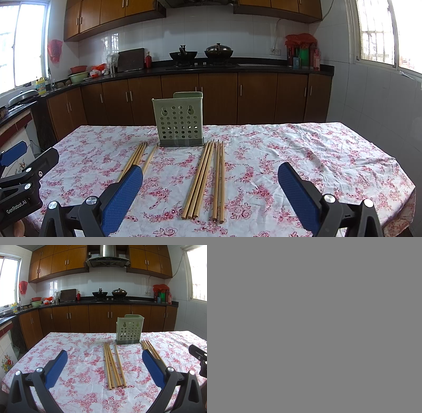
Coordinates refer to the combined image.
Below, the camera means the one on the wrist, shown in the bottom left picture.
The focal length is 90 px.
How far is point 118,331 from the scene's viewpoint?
1.351 feet

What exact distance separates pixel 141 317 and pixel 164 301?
6.103ft

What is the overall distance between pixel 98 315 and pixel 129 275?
1230 mm

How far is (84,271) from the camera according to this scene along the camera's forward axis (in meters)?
1.662

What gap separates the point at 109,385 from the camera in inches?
8.39

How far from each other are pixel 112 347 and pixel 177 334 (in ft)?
1.715

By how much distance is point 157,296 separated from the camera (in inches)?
68.14

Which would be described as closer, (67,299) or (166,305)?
(166,305)

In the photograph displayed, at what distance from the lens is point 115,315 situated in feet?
4.980

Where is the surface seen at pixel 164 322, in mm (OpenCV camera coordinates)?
(1229, -122, 1536)

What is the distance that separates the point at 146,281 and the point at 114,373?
2.201 m

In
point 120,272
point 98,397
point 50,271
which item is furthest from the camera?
point 120,272

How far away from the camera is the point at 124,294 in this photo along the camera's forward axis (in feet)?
5.182

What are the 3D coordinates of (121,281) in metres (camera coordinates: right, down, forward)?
(0.392, -1.058, 1.794)

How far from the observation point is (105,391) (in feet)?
0.654

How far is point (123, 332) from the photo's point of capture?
0.414m

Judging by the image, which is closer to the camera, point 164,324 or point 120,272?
point 164,324
